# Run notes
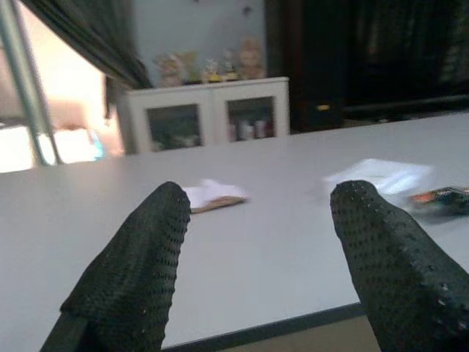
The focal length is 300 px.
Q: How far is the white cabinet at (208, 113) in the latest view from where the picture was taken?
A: The white cabinet at (208, 113) in the latest view appears at a camera distance of 46.9 in.
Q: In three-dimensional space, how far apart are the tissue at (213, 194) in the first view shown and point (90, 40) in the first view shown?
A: The tissue at (213, 194) in the first view shown and point (90, 40) in the first view shown are 44.0 in apart.
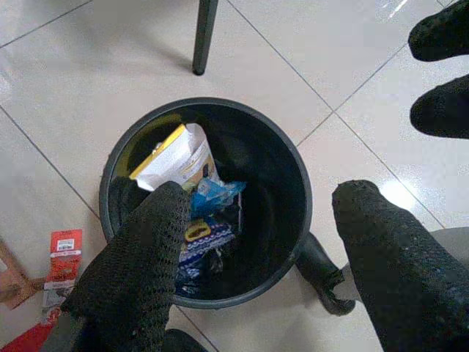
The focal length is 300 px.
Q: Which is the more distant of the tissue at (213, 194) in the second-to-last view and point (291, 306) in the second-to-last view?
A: Given the tissue at (213, 194) in the second-to-last view and point (291, 306) in the second-to-last view, the farther one from the lens is the tissue at (213, 194) in the second-to-last view.
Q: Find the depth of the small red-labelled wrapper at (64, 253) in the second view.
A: In camera coordinates, the small red-labelled wrapper at (64, 253) in the second view has a depth of 20.5 in.
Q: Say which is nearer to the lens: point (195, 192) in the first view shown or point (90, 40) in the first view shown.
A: Between point (195, 192) in the first view shown and point (90, 40) in the first view shown, the one that comes first in depth is point (195, 192) in the first view shown.
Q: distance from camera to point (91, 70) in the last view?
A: Point (91, 70) in the last view lies at roughly 24.5 in from the camera.
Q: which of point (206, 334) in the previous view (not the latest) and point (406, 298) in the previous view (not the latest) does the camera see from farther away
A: In terms of distance to the camera, between point (206, 334) in the previous view (not the latest) and point (406, 298) in the previous view (not the latest) the larger belongs to point (206, 334) in the previous view (not the latest).
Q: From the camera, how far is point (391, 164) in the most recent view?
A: From where the picture was taken, point (391, 164) in the most recent view is about 27.7 in away.
